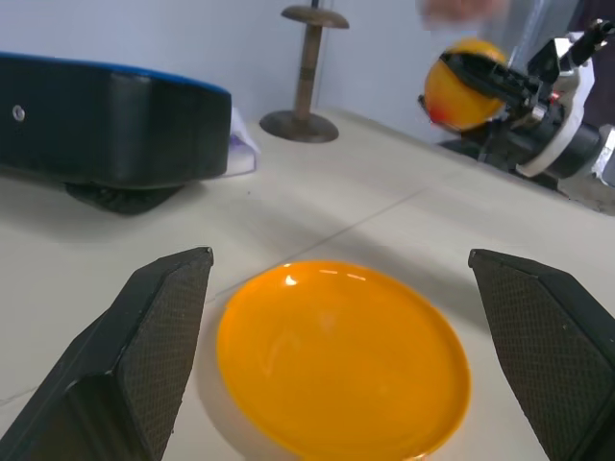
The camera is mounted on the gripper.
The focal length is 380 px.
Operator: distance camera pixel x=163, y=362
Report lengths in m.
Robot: 0.071 metres
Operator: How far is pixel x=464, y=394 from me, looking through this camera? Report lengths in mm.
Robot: 266 millimetres
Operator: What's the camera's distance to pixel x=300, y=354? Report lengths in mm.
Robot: 291 millimetres
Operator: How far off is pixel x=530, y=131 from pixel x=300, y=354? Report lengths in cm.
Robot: 24.9 centimetres
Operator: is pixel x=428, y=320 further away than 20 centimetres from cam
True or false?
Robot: True
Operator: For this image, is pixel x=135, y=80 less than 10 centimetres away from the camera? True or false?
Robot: False
